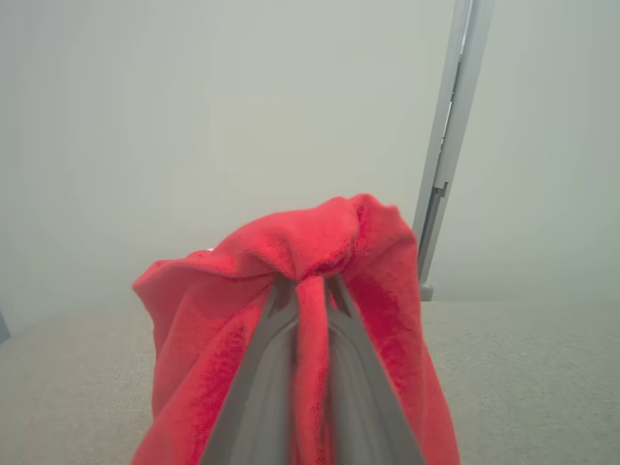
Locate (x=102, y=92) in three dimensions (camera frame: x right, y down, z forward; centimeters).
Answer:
(-36.2, -24.4, 54.0)

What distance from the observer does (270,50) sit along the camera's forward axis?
21.76 inches

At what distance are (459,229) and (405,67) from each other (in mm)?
385

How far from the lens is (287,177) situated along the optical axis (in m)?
0.65

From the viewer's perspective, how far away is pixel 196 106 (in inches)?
22.53

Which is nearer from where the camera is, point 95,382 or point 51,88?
point 95,382

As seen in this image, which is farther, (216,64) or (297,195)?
(297,195)

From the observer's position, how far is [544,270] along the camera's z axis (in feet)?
2.66

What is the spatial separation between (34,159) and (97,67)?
210mm

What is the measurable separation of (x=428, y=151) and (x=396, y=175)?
0.276ft

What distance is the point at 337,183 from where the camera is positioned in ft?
2.18

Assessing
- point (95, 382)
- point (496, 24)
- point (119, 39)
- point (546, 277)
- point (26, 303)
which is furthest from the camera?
point (546, 277)

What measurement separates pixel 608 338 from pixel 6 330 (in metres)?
1.13

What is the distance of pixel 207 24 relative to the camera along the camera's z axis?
523 mm

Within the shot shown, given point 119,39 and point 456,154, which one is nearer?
point 119,39

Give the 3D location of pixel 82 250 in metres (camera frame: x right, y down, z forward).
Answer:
(-0.465, 0.037, 0.646)

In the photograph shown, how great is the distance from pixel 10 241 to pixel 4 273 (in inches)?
3.12

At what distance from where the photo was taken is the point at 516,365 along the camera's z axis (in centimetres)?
36.3

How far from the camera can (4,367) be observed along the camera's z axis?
1.101 ft

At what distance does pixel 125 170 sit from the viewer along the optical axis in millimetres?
598

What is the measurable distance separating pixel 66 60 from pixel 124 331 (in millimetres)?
465

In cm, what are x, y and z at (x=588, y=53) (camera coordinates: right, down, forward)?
(56.6, -36.4, 60.4)

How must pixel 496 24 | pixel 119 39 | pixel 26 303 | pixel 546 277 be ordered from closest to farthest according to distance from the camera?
pixel 119 39
pixel 496 24
pixel 26 303
pixel 546 277
